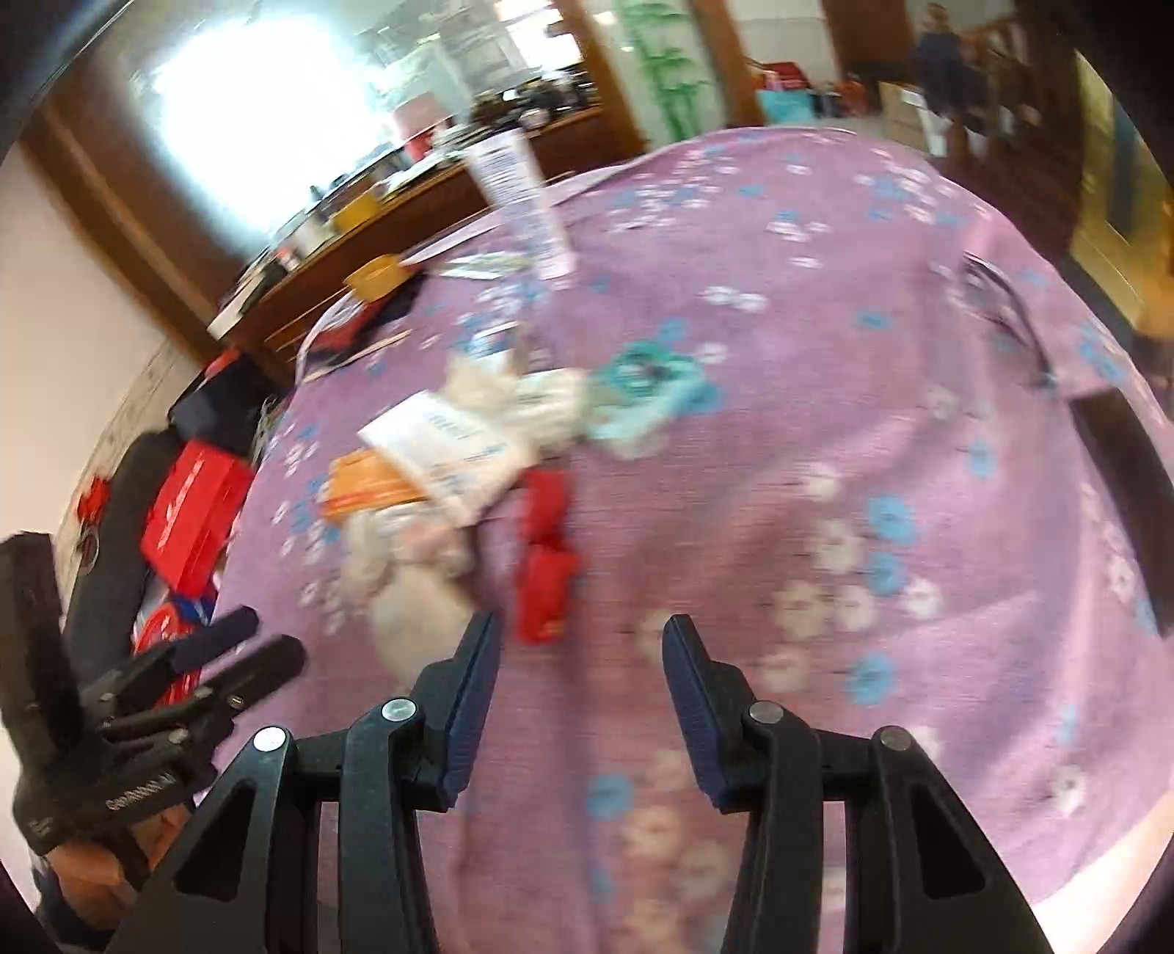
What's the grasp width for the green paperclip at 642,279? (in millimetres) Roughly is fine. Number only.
not in this picture
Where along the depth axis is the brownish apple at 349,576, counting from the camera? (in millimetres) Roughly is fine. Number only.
no brownish apple in view
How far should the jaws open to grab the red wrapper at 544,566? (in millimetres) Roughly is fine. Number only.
29
